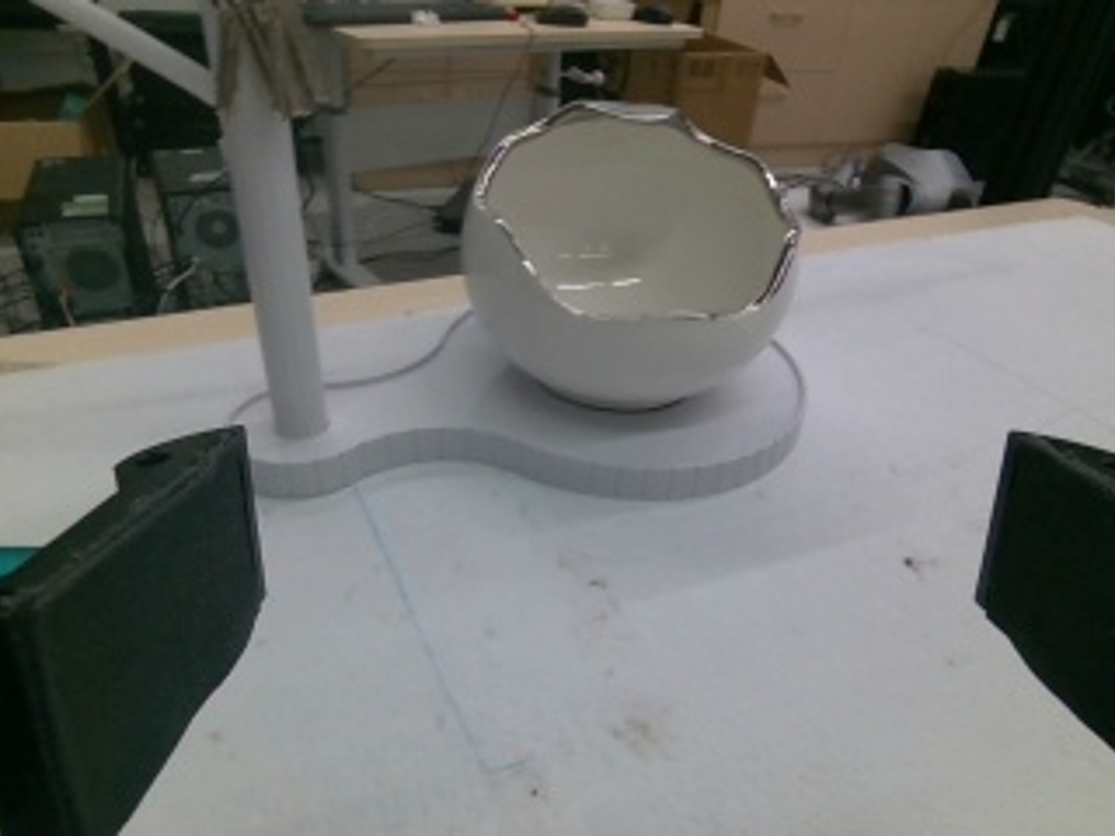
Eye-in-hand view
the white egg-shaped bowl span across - 131mm
